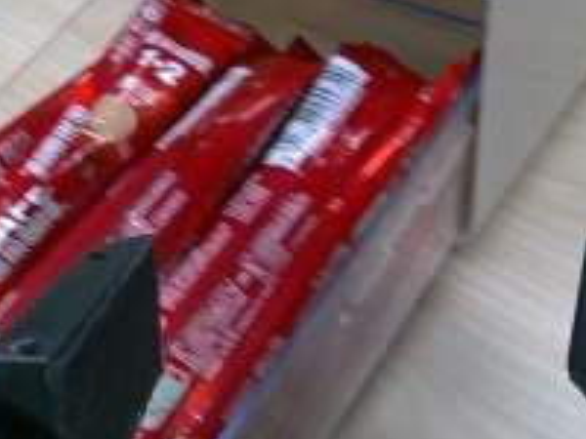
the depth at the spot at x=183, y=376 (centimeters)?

13.4

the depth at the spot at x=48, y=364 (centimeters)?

6.5

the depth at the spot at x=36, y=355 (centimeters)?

6.5

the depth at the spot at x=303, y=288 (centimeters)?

13.1

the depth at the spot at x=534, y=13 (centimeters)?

15.1

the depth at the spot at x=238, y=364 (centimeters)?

12.6

